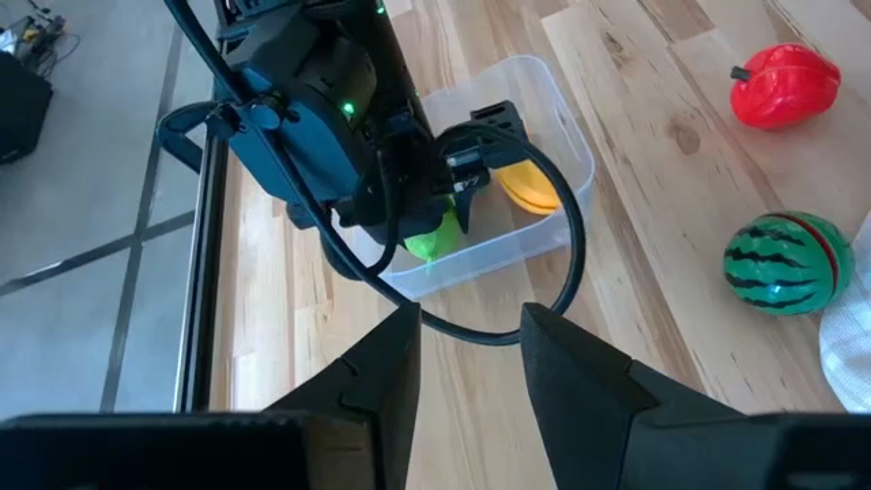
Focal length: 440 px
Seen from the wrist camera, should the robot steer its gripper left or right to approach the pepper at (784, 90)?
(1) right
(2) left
(1) right
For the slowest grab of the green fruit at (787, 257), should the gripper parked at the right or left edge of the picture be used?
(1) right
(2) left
(2) left
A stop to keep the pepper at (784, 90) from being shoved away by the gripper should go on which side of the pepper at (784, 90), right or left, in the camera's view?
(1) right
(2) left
(1) right
